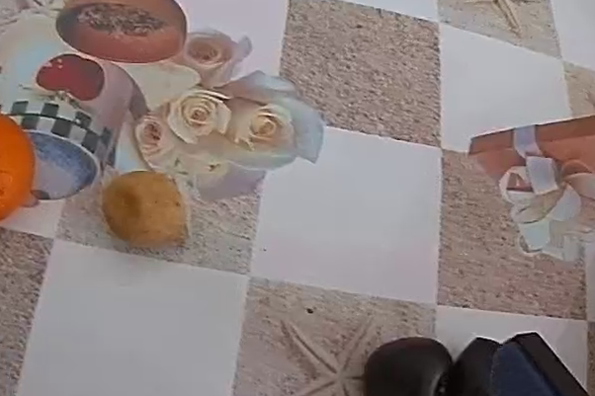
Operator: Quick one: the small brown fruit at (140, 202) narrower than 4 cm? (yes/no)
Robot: yes
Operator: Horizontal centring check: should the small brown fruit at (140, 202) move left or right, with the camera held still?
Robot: right
